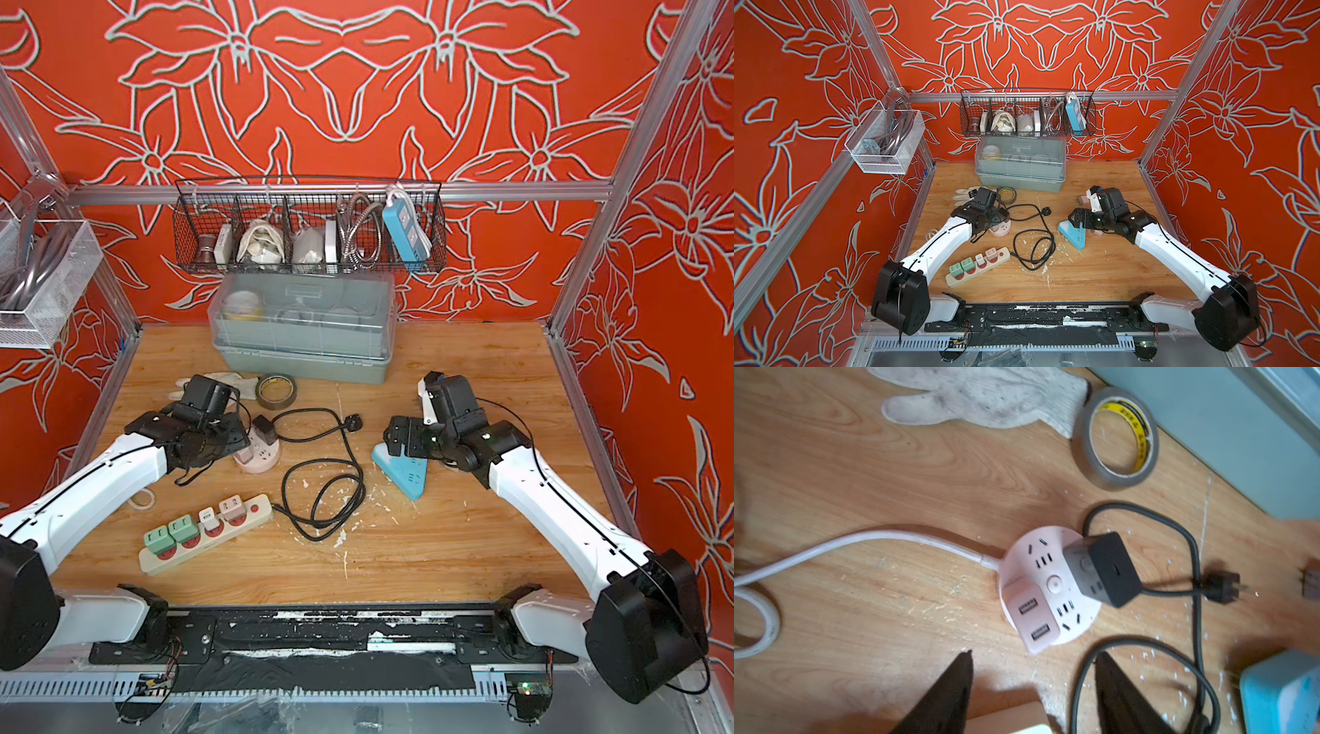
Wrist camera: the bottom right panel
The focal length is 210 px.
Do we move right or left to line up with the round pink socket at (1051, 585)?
right
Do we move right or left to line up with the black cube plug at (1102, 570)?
right
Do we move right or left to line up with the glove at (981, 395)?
left
